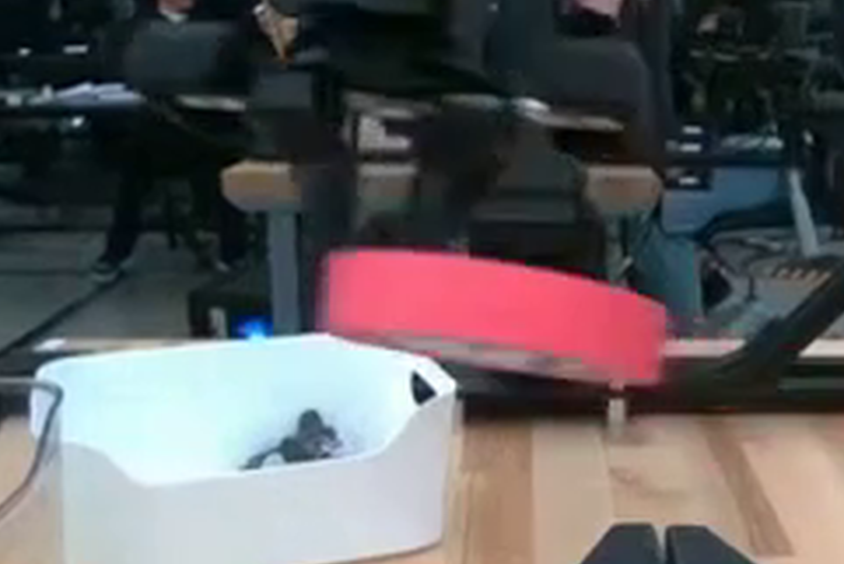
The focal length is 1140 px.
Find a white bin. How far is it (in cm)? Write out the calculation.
Pixel: (183, 520)
Edge pixels: (61, 483), (453, 432)
Size in pixels = √((453 − 61)² + (483 − 432)²) = 395 px
Real size ≈ 17.9 cm
Depth = focal length × real size ÷ size in pixels = 1140 × 17.9 ÷ 395 = 51.7 cm
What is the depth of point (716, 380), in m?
0.77
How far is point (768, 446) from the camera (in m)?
0.71
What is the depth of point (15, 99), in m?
3.98
